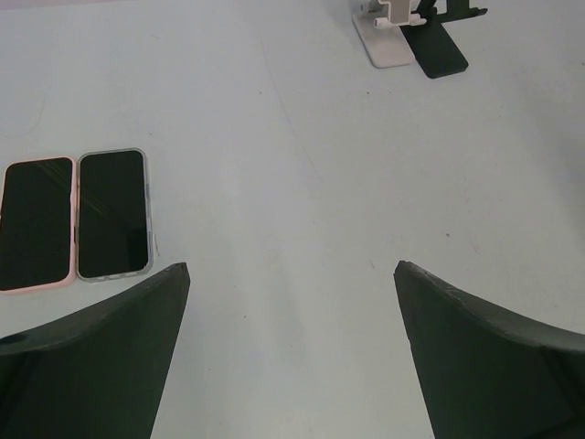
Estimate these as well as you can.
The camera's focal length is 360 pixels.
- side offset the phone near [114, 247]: Left by 18.8 cm
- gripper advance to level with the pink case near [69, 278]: 10.2 cm
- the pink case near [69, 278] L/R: Left
